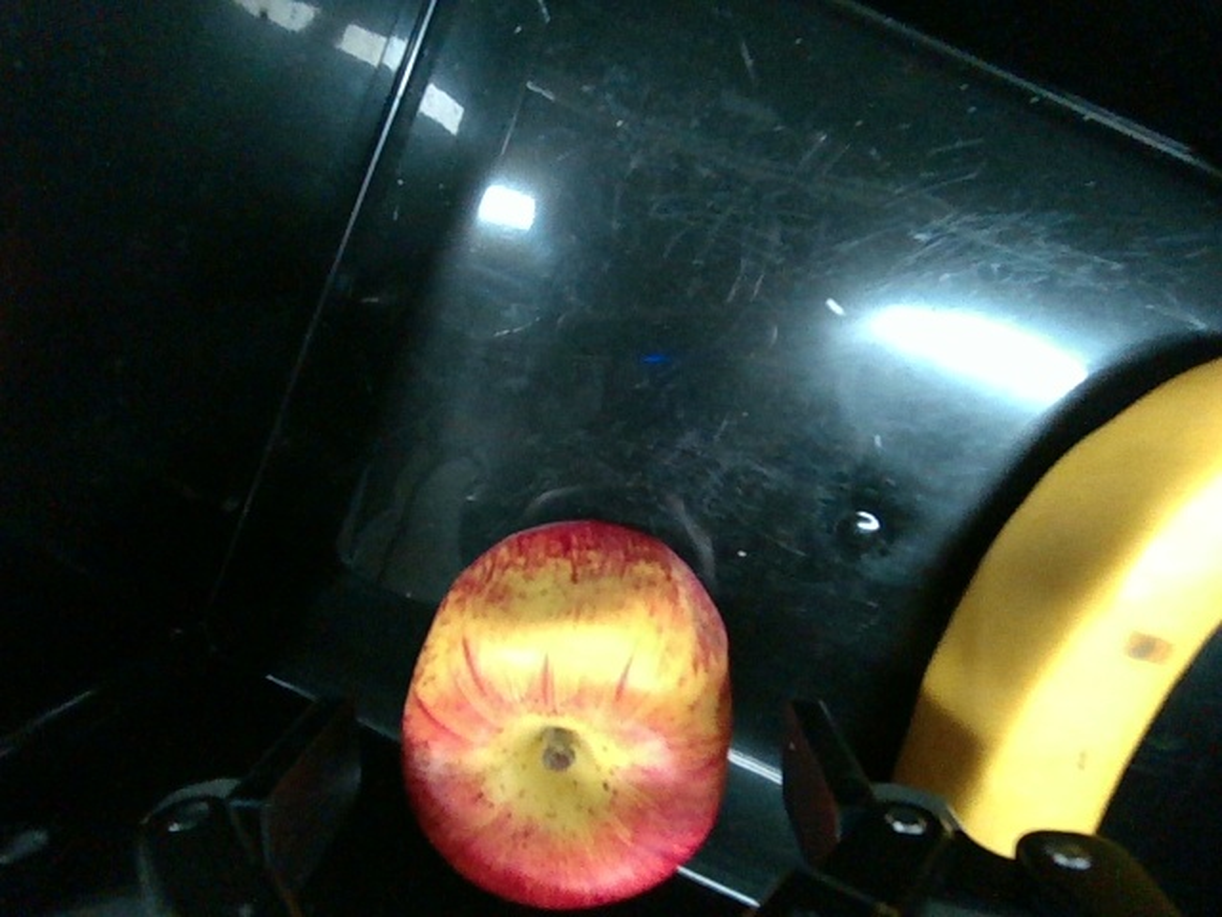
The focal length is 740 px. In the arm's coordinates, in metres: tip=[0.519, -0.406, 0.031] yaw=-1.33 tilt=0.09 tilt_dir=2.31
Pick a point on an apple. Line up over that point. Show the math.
Apple: pixel (568, 713)
Spot straight below the gripper: (570, 746)
Offset right in the image ~ 0.005 m
Offset up in the image ~ 0.024 m
Image right, in the arm's axes = (cos(yaw), sin(yaw)) = (cos(-1.33), sin(-1.33)) = (0.238, -0.971)
Image up, in the arm's axes = (-sin(yaw), cos(yaw)) = (0.971, 0.238)
Move = offset right * image right + offset up * image up = 0.005 * (0.238, -0.971) + 0.024 * (0.971, 0.238) = (0.024, 0.001) m
Goal = tip + move = (0.519, -0.406) + (0.024, 0.001) = (0.543, -0.405) m
Distance to move = sqrt(0.024**2 + 0.001**2) = 0.024 m
Already lined up (within 0.02 m)? 0.024 >= 0.02, so no
